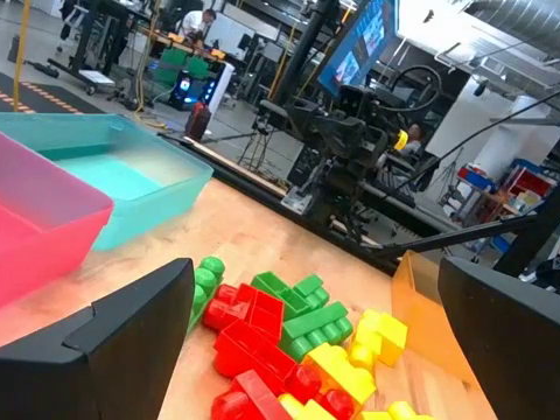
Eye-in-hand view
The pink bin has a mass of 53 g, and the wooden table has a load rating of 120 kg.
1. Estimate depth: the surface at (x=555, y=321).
0.07m
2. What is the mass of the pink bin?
The mass of the pink bin is 53 g.
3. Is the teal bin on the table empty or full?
The teal bin appears to be empty.
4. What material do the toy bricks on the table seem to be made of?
The toy bricks seem to be made of plastic.
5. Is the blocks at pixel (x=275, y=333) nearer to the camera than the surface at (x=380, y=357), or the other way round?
The blocks at pixel (x=275, y=333)
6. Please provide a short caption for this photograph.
Gripper above colourful toy bricks in a workshop
